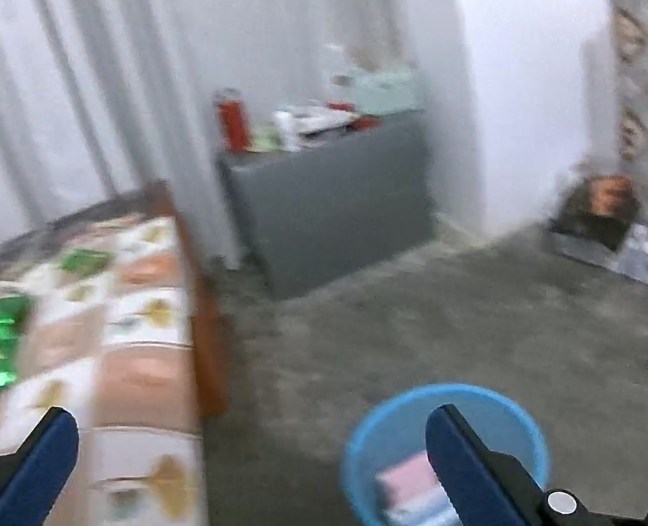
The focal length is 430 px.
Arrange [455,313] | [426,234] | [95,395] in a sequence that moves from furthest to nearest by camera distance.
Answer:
[426,234], [455,313], [95,395]

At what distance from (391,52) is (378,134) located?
0.298 metres

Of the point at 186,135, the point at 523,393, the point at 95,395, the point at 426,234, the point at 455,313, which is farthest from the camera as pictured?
the point at 426,234

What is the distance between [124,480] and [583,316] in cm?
103.7

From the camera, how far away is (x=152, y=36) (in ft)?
3.357

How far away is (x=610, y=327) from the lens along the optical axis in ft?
2.844

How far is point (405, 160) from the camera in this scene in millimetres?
1194

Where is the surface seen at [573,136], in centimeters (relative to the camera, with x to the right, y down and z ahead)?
(88.1, -44.5, 127.3)

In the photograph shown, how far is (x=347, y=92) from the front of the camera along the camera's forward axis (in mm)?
1175

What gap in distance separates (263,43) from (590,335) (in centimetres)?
120.2

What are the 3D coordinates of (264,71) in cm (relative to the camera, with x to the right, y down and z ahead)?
(-16.6, -59.7, 123.9)

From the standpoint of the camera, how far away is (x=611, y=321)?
34.72 inches

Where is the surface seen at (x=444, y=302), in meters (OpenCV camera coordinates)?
(0.312, 0.098, 1.077)

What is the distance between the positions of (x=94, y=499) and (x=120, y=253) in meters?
0.385

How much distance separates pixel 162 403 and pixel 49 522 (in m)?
0.130

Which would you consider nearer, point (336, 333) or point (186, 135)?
point (336, 333)

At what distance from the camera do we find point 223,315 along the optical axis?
1191 mm

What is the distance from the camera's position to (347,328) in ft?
3.470

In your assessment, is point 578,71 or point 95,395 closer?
point 95,395

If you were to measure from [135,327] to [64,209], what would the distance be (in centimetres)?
91.6

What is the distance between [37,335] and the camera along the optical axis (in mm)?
381

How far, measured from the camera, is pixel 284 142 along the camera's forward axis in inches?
43.25

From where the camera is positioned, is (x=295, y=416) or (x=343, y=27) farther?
(x=343, y=27)
